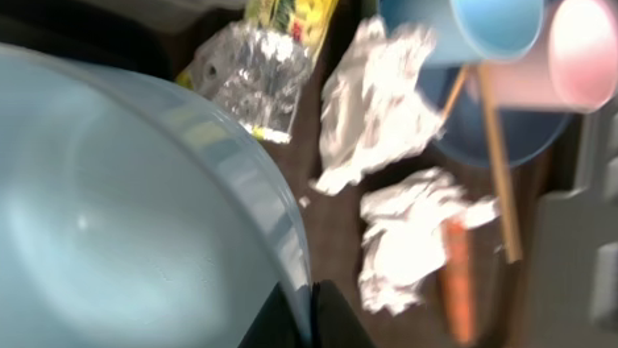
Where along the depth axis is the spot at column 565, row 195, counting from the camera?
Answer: 371 mm.
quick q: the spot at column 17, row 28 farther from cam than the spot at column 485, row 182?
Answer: No.
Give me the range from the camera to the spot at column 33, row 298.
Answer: 124 mm.
